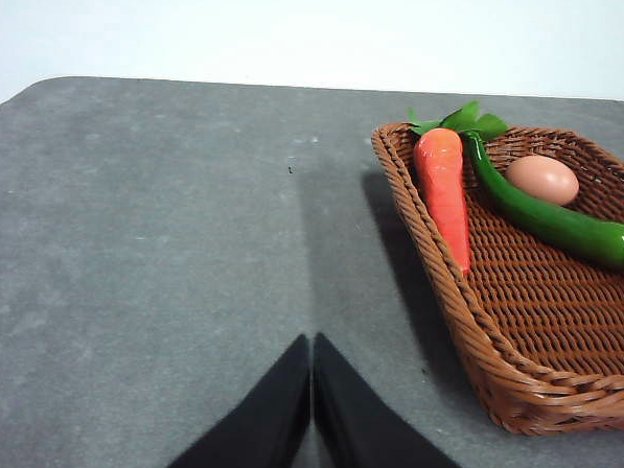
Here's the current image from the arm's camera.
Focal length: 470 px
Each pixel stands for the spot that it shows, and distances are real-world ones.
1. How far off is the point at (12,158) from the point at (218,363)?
0.344 m
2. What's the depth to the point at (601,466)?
0.229 m
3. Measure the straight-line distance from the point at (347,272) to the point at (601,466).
0.183 m
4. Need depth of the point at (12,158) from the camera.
0.466 m
